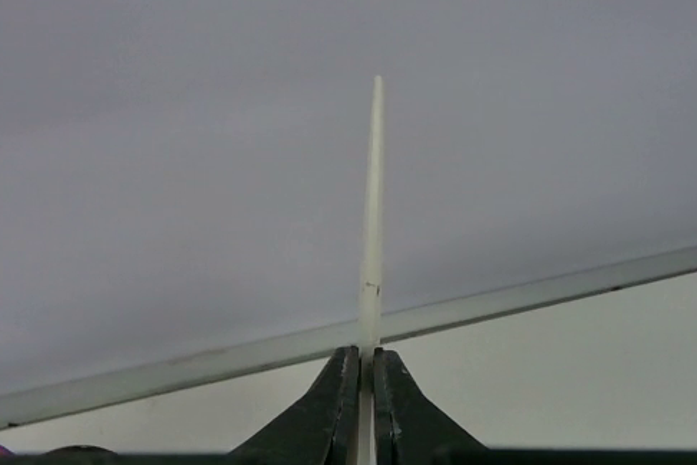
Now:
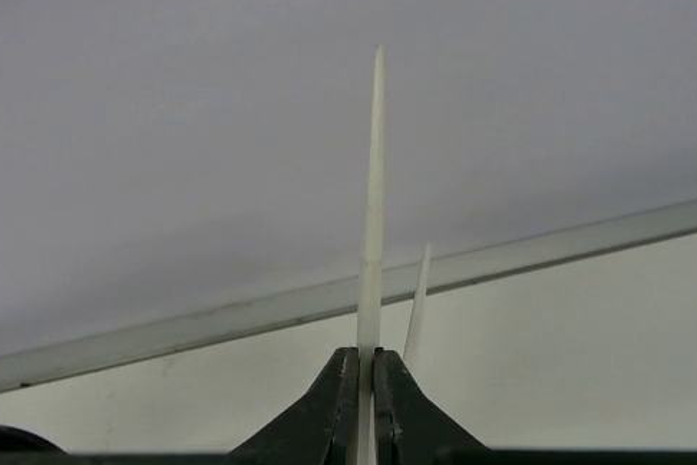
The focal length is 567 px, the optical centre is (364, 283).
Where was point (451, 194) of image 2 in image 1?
[395, 264]
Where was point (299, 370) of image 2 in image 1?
[266, 410]
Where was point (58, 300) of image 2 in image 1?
[52, 348]
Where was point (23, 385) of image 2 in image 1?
[11, 425]
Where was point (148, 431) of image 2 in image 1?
hidden
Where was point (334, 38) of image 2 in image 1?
[313, 152]
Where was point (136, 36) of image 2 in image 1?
[163, 148]
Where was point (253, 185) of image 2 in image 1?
[237, 256]
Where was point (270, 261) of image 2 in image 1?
[243, 316]
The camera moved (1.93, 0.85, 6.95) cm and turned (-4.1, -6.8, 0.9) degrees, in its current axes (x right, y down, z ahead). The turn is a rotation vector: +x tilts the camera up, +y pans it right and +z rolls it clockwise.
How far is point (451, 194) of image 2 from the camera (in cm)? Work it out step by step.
Same point in image 1: (395, 264)
Lens distortion: small
With the camera's turn undone = (395, 264) rotated by (4.1, 6.8, -0.9) degrees = (463, 222)
Shift in y = 222 - 194 = 28 px
Pixels from centre = 222 - 283 = -61 px
Depth = (focal length * move down - pixels from centre * move ahead) / shift = (567 * 0.85 - (-61) * 6.95) / 28 = (481.95 - (-423.95)) / 28 = 905.9 / 28 = 32.4 cm
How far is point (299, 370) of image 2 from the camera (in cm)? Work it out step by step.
Same point in image 1: (266, 410)
Lens distortion: small
With the camera's turn undone = (266, 410) rotated by (4.1, 6.8, -0.9) degrees = (337, 368)
Shift in x = 337 - 299 = 38 px
Pixels from centre = 337 - 364 = -27 px
Depth = (focal length * move right - pixels from centre * move ahead) / shift = (567 * 1.93 - (-27) * 6.95) / 38 = (1094.31 - (-187.65)) / 38 = 1281.96 / 38 = 33.7 cm
